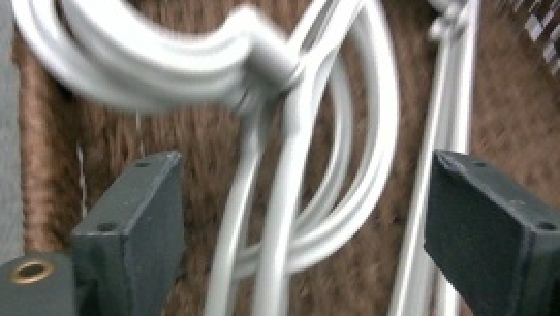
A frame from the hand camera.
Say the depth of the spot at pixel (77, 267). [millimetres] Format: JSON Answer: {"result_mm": 68}
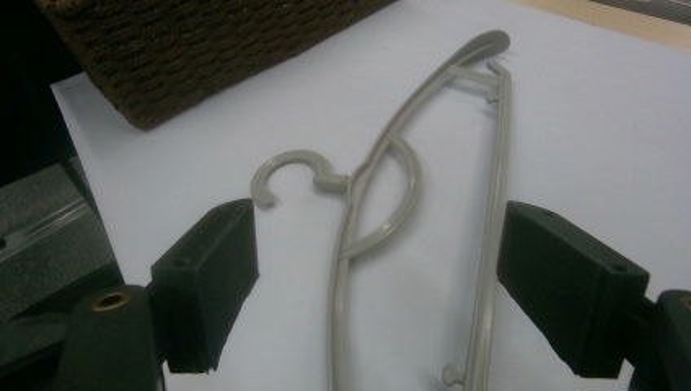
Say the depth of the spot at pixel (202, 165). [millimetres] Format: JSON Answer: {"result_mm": 313}
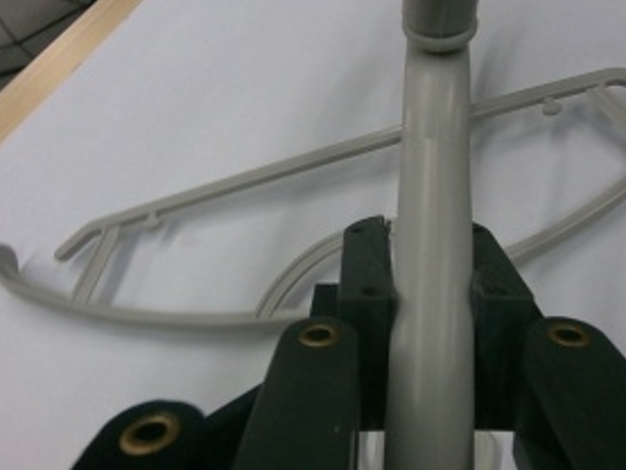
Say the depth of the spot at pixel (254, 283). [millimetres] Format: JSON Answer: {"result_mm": 264}
